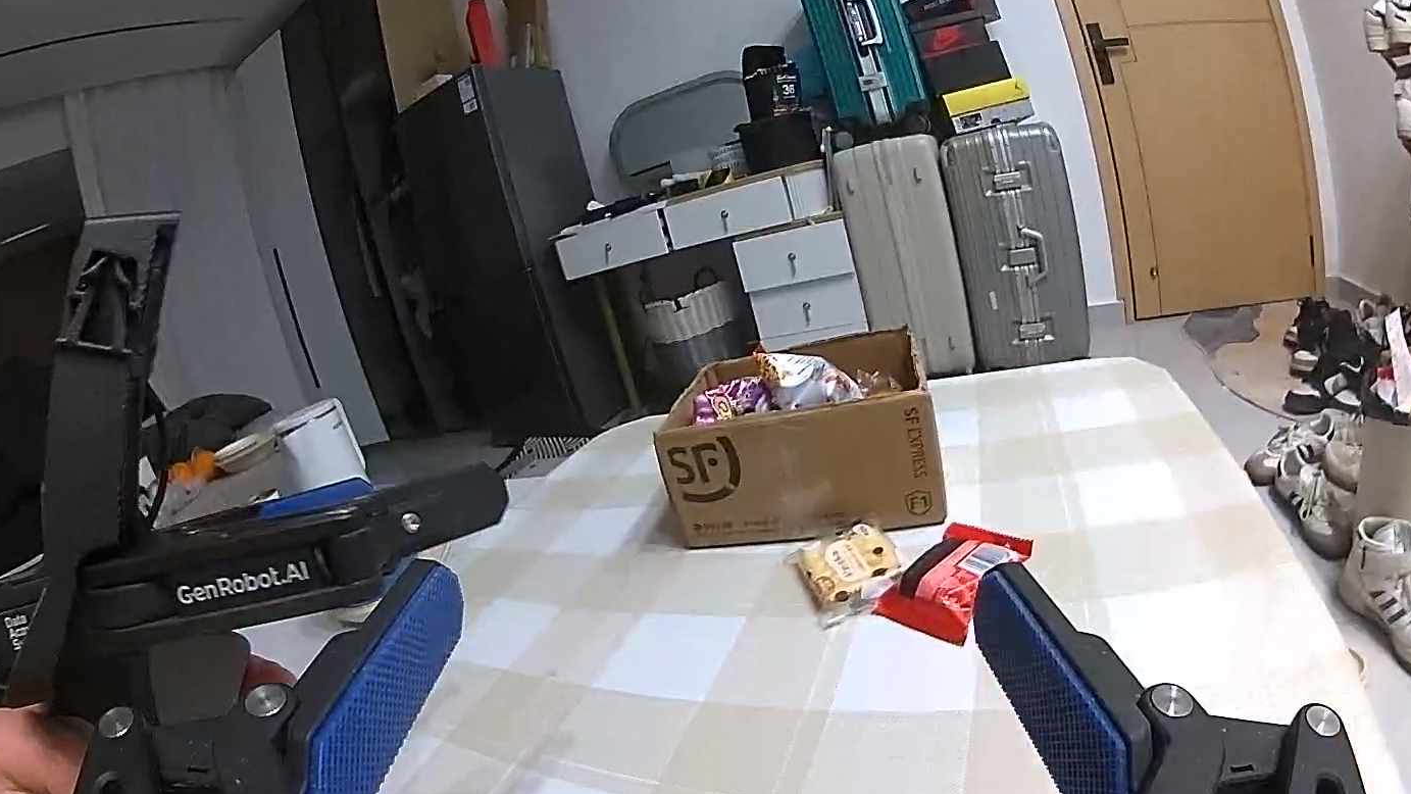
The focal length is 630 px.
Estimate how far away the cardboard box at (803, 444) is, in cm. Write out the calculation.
Actual span ≈ 21.7 cm
Edge pixels: (660, 467), (935, 423)
Span in pixels = √((935 − 660)² + (467 − 423)²) = 278 px
Depth = focal length × actual span / span in pixels = 630 × 21.7 / 278 = 49.2 cm
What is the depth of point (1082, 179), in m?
2.18
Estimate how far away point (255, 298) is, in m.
3.04
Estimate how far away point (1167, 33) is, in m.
1.81
